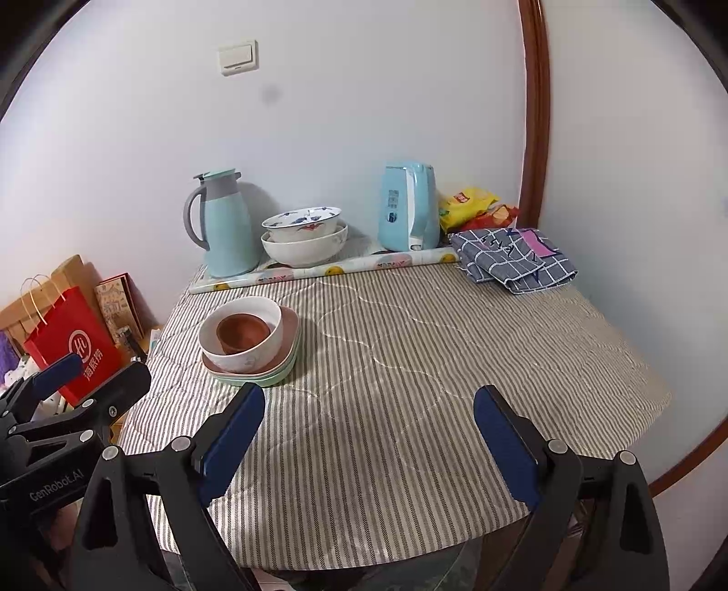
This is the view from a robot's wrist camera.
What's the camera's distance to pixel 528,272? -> ~20.4 inches
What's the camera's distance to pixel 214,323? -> ~14.0 inches
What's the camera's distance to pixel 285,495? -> ~9.2 inches
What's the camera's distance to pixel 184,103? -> ~16.7 inches
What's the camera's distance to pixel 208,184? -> ~18.6 inches
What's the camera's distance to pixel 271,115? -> ~20.2 inches
